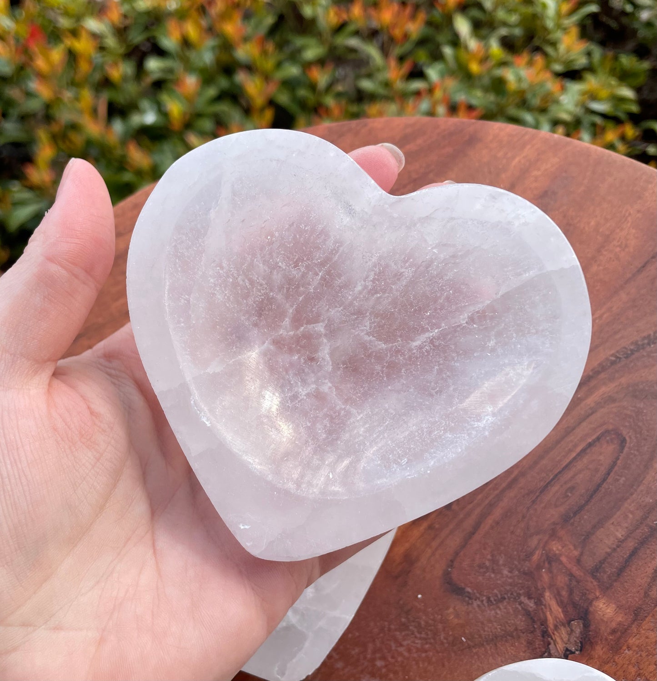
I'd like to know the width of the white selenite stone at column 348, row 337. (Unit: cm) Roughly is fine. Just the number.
11
